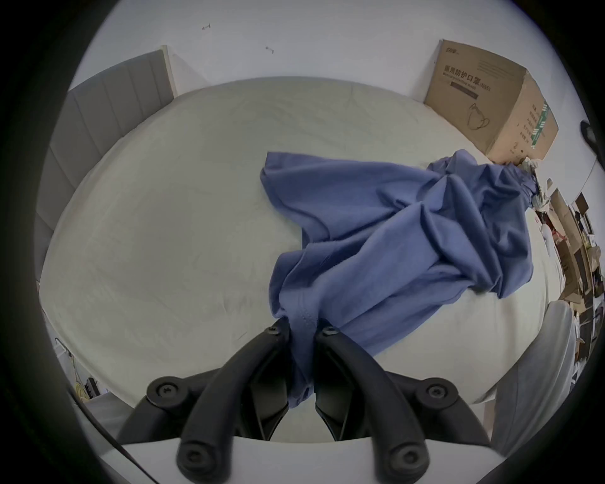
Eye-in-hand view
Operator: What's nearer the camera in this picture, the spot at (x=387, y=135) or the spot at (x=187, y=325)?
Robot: The spot at (x=187, y=325).
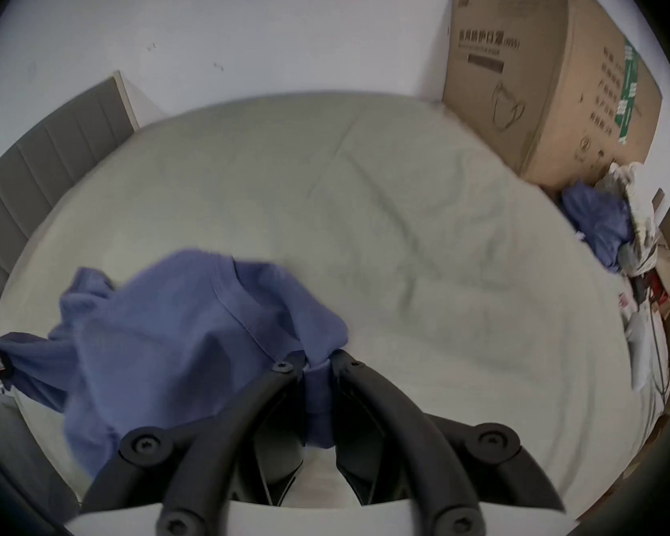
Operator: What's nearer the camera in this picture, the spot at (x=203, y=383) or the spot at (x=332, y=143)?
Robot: The spot at (x=203, y=383).
